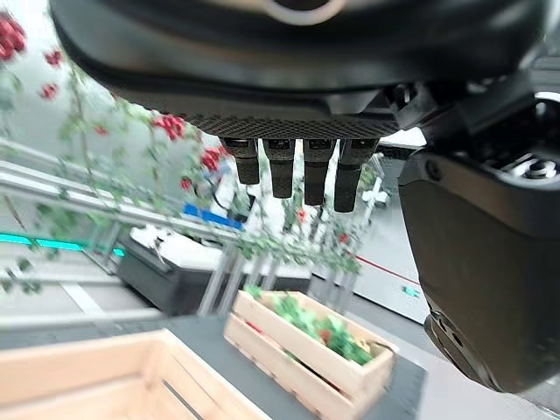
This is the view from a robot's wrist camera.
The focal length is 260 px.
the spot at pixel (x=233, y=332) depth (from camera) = 71.9 centimetres.
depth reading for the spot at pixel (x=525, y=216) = 4.9 centimetres.
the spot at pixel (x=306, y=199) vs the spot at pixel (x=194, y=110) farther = The spot at pixel (x=306, y=199).
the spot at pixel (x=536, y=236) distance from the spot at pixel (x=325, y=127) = 5.6 centimetres.
